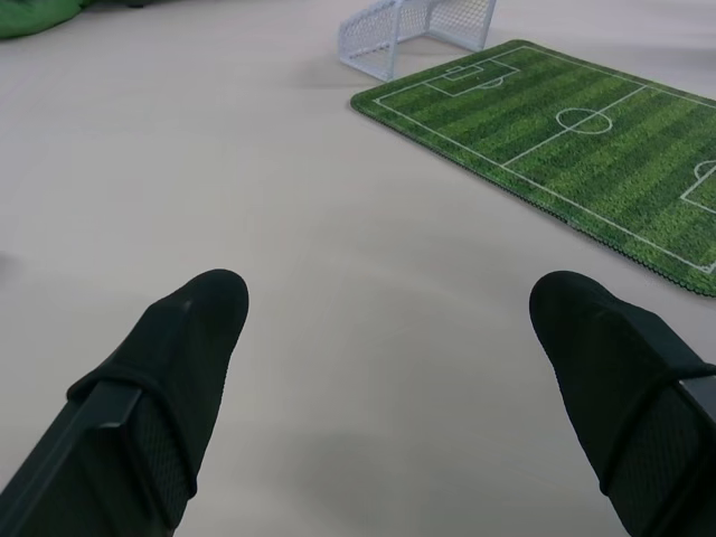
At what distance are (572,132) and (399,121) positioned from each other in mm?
102

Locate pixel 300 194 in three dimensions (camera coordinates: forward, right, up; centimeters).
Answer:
(21.7, -2.8, 3.7)

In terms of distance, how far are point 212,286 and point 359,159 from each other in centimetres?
16.6

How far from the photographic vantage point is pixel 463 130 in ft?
0.857

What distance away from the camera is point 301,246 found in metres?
0.188

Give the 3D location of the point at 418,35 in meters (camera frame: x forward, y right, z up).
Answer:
(0.393, 0.055, 0.212)

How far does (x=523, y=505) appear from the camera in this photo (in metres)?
0.107

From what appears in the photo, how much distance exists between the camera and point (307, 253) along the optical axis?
0.606 feet

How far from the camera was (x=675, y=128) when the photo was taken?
26.0cm

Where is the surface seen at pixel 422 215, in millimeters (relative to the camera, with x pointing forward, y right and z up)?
(204, 30, 25)

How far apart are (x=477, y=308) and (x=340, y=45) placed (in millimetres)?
291

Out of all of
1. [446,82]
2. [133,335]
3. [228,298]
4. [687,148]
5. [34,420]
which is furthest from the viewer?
[446,82]

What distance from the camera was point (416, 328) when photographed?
155 mm

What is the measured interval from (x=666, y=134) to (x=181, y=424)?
0.297 m

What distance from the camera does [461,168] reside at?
233 millimetres

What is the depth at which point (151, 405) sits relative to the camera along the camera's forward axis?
64 millimetres

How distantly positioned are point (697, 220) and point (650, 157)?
0.185 ft

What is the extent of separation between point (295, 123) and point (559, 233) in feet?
0.549

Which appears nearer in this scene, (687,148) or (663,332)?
(663,332)

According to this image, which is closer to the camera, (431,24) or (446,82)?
(446,82)

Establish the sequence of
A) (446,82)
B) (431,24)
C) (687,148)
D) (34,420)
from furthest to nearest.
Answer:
(431,24)
(446,82)
(687,148)
(34,420)

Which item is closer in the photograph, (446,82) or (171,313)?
(171,313)

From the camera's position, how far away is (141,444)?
0.062 meters
